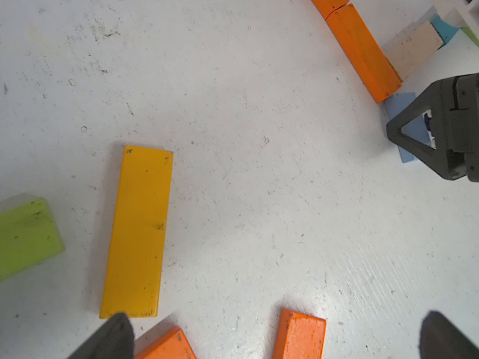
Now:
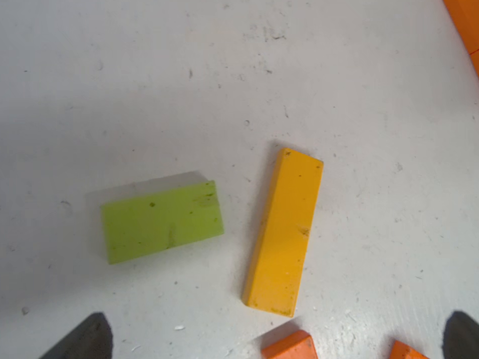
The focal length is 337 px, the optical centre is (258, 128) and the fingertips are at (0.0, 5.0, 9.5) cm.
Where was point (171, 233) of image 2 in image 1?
out of view
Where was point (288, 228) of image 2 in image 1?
[140, 226]
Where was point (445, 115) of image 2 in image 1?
[307, 81]
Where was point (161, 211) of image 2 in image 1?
out of view
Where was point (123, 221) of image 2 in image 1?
out of view
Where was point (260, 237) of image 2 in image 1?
[109, 243]
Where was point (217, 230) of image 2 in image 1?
[54, 249]
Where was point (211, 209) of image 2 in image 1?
[41, 228]
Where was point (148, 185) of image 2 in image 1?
out of view
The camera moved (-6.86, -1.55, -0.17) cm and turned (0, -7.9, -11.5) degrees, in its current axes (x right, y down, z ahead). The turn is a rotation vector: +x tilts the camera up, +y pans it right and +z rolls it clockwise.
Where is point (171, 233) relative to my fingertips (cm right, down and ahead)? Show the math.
Same point in image 1: out of view, so can't triangulate
Estimated depth ~ 18.1 cm
Right of the camera ~ -4.7 cm
Down from the camera ~ 5.3 cm
From the fingertips = (right, down, depth) - fingertips = (-4.7, 5.3, 18.1) - (0.0, 5.0, 9.5) = (-4.7, 0.3, 8.6) cm
Would the fingertips close on that exact spot? no
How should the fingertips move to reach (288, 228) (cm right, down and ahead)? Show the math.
Same point in image 1: (140, 226)
Lens distortion: small
Corrected for the turn = (140, 226) rotated by (0, 7.9, 11.5) degrees = (174, 202)
Parallax in x = 174 - 288 = -114 px
Pixels from centre = 174 - 258 = -84 px
Depth = (focal length * move right - pixels from centre * move ahead) / parallax = (337 * (-6.86) - (-84) * (-0.17)) / (-114) = (-2311.82 - 14.28) / (-114) = -2326.1 / (-114) = 20.4 cm
Right of the camera ~ 1.8 cm
Down from the camera ~ 5.6 cm
From the fingertips = (right, down, depth) - fingertips = (1.8, 5.6, 20.4) - (0.0, 5.0, 9.5) = (1.8, 0.6, 10.9) cm
Would the fingertips close on that exact spot? no
